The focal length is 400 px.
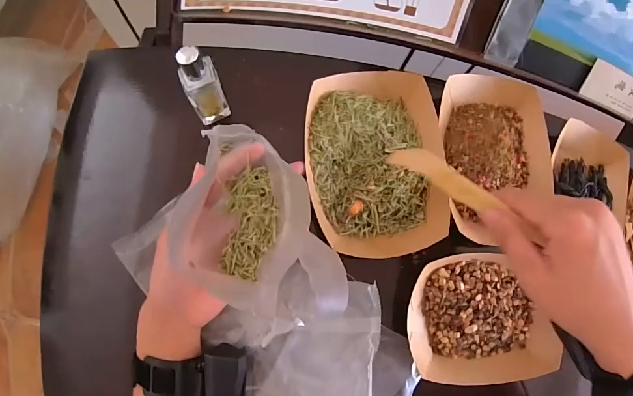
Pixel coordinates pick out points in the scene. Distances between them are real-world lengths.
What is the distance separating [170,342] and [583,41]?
52.1 cm

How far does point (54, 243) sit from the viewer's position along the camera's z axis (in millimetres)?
2114

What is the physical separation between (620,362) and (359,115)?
0.948 feet

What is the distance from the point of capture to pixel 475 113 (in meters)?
0.383

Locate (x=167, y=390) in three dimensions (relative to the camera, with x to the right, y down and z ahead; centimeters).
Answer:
(-12.8, 15.0, 28.6)

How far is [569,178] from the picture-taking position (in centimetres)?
37.6

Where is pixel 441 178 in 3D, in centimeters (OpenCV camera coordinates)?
(9.2, -1.6, 29.1)

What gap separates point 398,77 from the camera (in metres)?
0.366

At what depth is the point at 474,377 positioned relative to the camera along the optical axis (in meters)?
0.320

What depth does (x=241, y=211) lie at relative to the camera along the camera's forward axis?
29.6 cm

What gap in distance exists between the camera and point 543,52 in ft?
1.258

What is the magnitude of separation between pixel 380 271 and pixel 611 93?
37.2 centimetres

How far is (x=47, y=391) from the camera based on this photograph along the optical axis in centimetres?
204.8

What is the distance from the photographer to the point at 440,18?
0.388 metres

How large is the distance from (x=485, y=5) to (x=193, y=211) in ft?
1.168

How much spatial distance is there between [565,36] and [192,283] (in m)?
0.449

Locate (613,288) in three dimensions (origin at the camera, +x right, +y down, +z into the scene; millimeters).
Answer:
(173, 45, 183)
